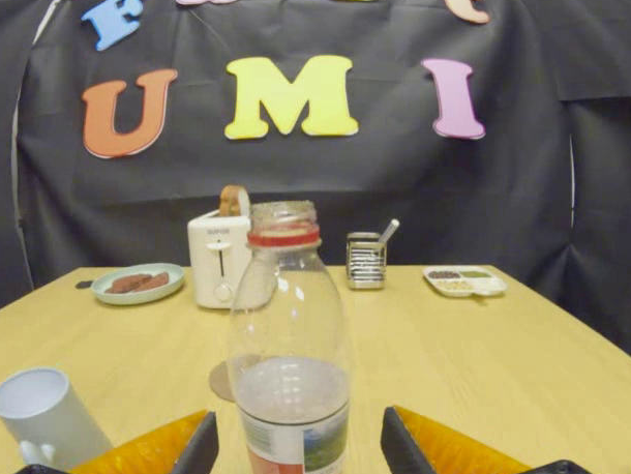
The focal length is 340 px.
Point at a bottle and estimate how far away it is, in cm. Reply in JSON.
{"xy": [290, 379], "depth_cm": 15.3}
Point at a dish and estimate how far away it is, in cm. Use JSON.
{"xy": [455, 280], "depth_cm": 59.3}
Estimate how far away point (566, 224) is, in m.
0.774
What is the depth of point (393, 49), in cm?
67.9
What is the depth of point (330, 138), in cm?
76.3
